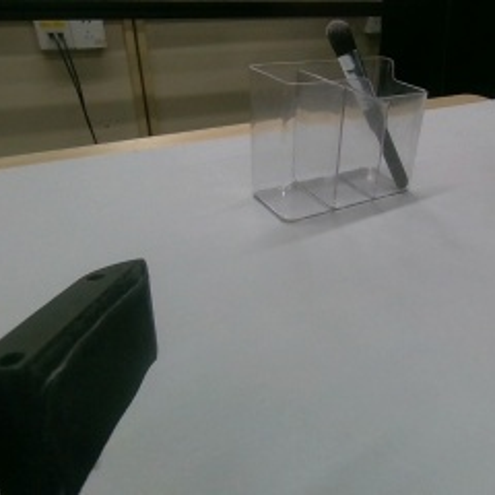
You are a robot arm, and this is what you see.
**Quick check: width of the organizer?
a. 27 centimeters
b. 6 centimeters
c. 13 centimeters**
c.

